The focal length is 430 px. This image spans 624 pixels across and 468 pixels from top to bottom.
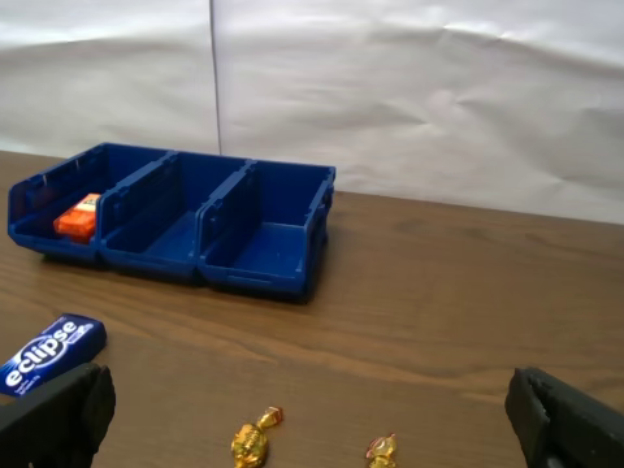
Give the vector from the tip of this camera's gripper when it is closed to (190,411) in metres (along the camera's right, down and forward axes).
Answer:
(-0.083, 0.088, 0.186)

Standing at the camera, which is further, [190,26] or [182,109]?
[182,109]

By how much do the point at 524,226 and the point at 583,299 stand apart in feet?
0.48

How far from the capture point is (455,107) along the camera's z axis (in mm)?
510

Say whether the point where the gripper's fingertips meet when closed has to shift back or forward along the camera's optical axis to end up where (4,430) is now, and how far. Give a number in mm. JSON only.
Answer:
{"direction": "back", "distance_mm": 33}

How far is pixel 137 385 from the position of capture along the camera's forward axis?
0.993ft

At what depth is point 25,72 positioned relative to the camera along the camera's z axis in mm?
630

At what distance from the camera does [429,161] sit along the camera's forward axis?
0.55 metres

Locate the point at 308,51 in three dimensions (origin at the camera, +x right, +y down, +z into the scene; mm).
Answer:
(-4, -222, 518)

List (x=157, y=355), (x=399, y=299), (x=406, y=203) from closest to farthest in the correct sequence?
1. (x=157, y=355)
2. (x=399, y=299)
3. (x=406, y=203)

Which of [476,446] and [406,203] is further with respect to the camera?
[406,203]

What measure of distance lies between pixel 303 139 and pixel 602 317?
15.41 inches

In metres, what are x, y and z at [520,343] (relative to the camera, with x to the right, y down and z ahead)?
(0.176, 0.093, 0.355)

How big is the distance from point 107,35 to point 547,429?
660 millimetres

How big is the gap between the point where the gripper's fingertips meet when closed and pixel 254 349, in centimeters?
25.2

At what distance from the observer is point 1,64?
0.63 metres

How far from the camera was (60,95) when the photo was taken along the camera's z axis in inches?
25.00

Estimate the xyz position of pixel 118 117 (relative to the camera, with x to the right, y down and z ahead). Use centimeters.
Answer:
(-28.4, -17.1, 62.7)

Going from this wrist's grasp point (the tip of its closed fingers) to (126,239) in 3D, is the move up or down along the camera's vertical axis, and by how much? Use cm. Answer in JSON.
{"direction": "up", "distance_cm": 2.6}

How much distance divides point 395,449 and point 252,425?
3.61 inches

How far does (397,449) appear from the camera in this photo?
0.875 feet

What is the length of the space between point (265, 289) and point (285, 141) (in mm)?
266

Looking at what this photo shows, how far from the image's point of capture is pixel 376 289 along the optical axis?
0.41 metres

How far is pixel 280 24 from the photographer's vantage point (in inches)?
20.13

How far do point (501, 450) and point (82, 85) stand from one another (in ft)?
2.21

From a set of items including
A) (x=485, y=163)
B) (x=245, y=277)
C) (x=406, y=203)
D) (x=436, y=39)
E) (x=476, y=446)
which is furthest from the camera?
(x=406, y=203)
